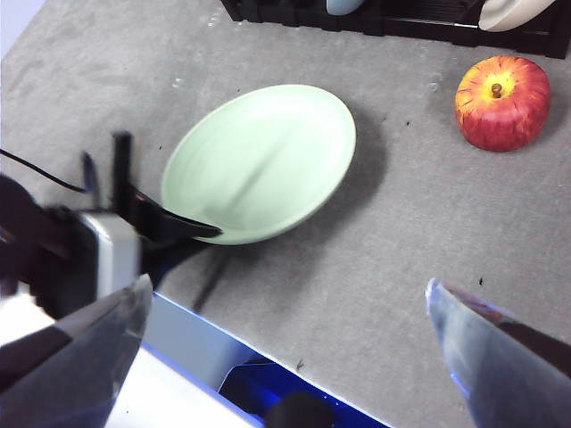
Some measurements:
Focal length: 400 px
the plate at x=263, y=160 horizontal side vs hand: left
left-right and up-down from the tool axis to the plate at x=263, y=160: left: 31 mm, down: 35 mm
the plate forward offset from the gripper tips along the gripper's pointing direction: 318 mm
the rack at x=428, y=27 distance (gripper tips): 381 mm
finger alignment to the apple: right: 158 mm, up: 40 mm
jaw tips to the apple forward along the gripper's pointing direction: 198 mm
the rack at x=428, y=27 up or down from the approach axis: up
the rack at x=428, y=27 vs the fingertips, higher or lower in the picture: higher
